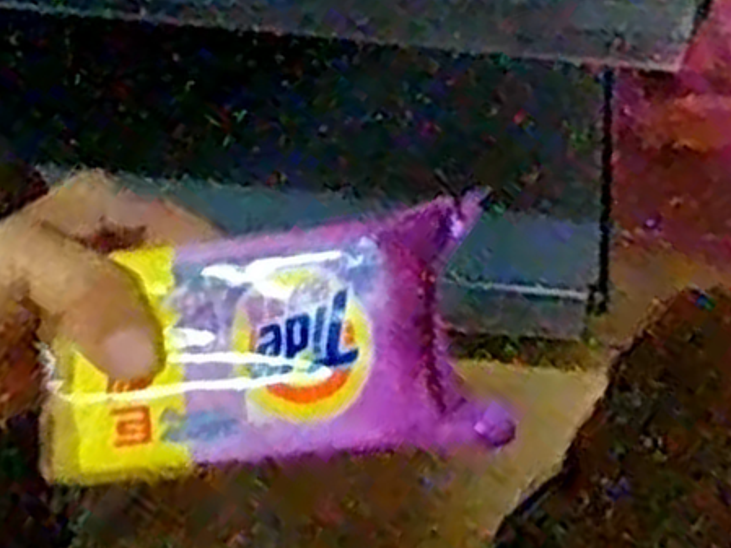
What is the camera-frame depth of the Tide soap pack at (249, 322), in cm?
36.2
